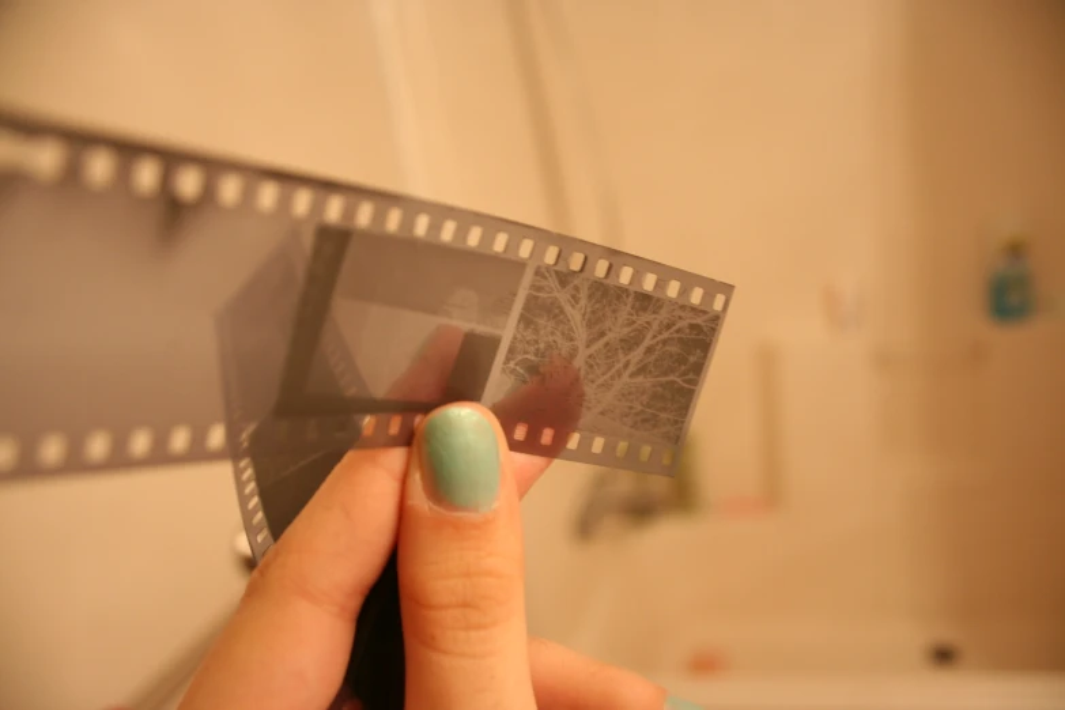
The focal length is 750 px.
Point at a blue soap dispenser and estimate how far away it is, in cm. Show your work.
Location: (1011, 283)
Edge pixels: (1008, 321), (1016, 235)
Size in the image = sqrt((1016 - 1008)^2 + (321 - 235)^2) = 86 px
Physical size ≈ 17.0 cm
Distance = focal length * physical size / size in the image = 750 * 17.0 / 86 = 148.3 cm
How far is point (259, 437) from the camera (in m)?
0.431
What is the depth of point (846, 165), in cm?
151.5
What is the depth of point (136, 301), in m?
0.385
